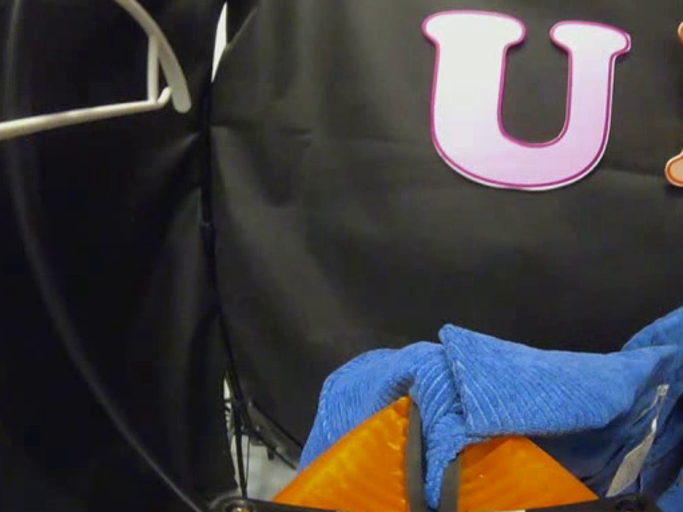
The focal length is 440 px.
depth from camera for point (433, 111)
approximately 57.2 cm
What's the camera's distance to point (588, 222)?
approximately 54.3 cm
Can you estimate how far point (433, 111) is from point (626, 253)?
approximately 38.3 cm
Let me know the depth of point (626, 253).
approximately 53.7 cm
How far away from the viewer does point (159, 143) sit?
approximately 56.7 cm
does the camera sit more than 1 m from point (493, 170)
no
